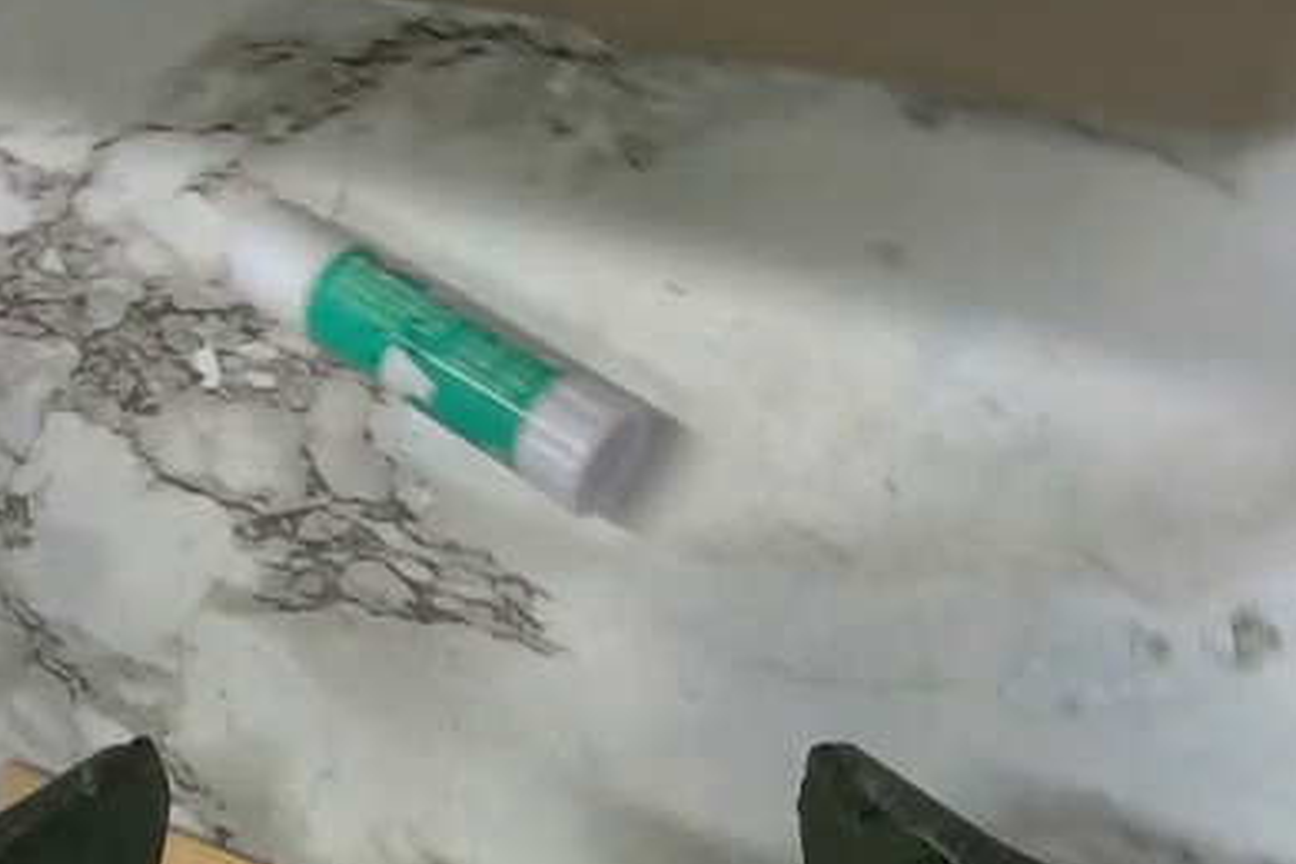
Input: How broad is the green-and-white glue stick in inches? Number only.
Output: 0.7
Input: Quick one: depth of the green-and-white glue stick in inches? Number only.
Output: 8.0
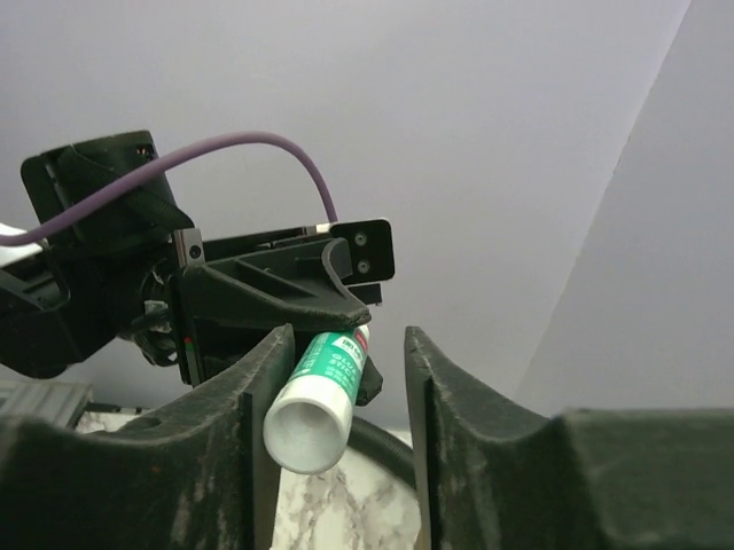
Input: How broad is the glue stick in inches? Number only.
Output: 0.7
Input: Quick one: depth of the glue stick in inches? Number only.
Output: 4.2
